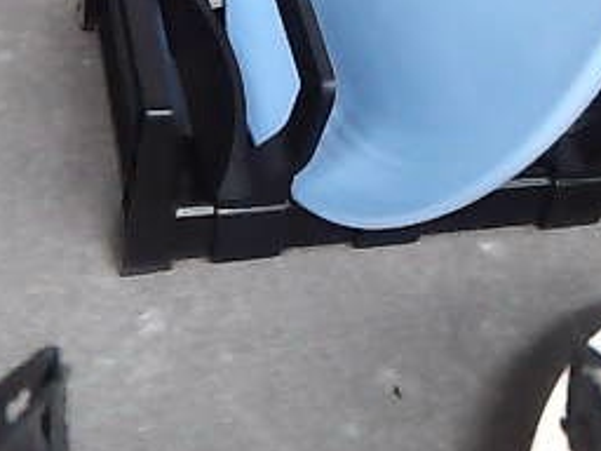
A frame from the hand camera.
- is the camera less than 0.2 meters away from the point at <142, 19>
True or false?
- False.
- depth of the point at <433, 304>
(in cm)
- 36.3 centimeters.
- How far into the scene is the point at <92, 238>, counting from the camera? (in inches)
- 13.8 inches.
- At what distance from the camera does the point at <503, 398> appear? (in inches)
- 13.7 inches.
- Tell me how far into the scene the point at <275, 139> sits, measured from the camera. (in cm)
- 33.7 centimeters.
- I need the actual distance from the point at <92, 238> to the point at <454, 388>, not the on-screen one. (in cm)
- 12.6 centimeters.
